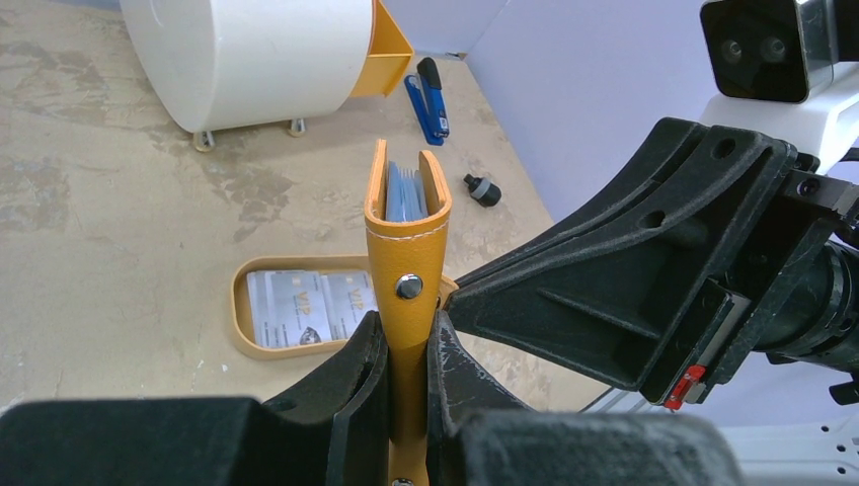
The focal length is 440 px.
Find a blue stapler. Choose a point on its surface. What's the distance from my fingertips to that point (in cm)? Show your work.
Where the fingertips would meet: pixel (413, 321), depth: about 14.8 cm
Blue stapler: pixel (424, 91), depth: about 74.8 cm
Forward = object depth - fingertip depth = 74.8 - 14.8 = 60.0 cm
Right of the fingertips: about -1.1 cm
Down from the fingertips: about -29.3 cm
Straight-line distance = sqrt(forward^2 + right^2 + down^2) = sqrt(60.0^2 + (-1.1)^2 + (-29.3)^2) = 66.8 cm
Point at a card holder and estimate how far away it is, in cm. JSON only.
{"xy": [406, 245], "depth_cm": 9.6}
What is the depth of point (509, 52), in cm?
89.0
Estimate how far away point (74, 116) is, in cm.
45.3
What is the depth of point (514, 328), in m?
0.163
